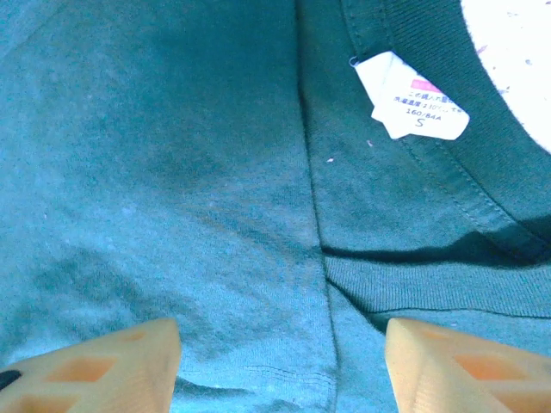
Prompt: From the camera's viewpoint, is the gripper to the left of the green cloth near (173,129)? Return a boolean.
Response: false

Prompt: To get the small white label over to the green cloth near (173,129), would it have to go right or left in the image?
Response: left

